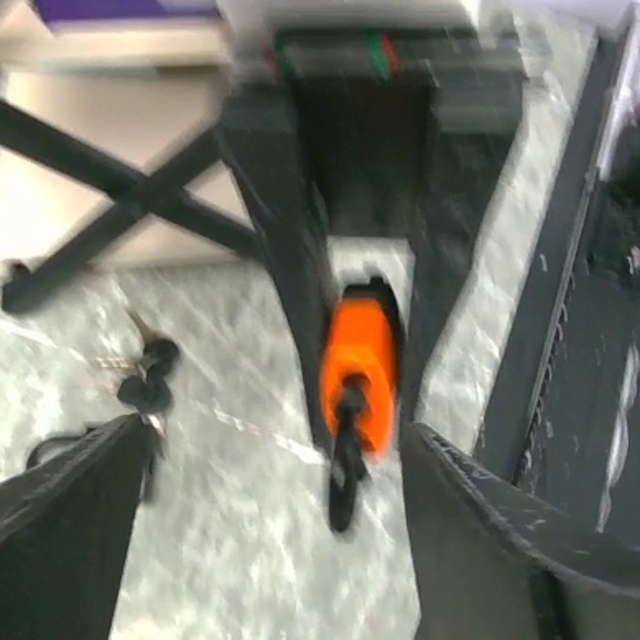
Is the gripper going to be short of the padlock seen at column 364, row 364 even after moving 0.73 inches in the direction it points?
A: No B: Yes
B
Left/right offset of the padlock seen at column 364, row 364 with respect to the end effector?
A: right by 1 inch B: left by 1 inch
A
